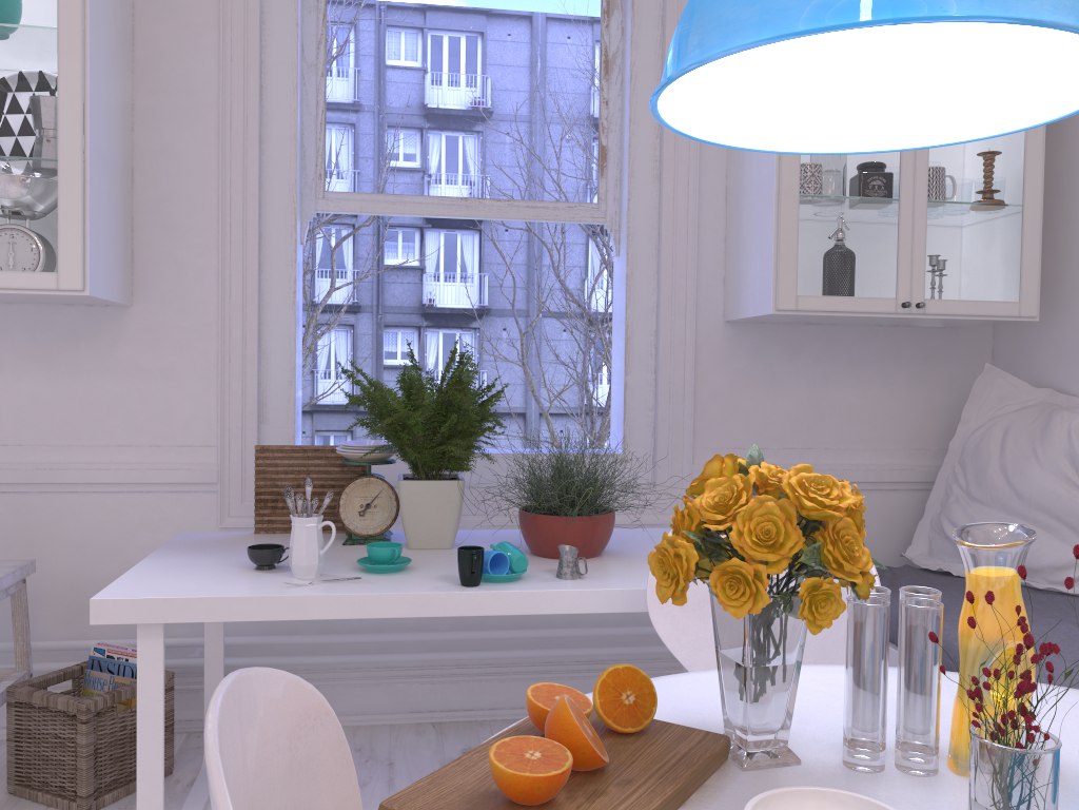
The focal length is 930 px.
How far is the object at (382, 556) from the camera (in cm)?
206.9
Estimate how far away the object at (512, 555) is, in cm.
201.0
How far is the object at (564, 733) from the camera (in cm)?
99.0
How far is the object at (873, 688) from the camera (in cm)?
106.4
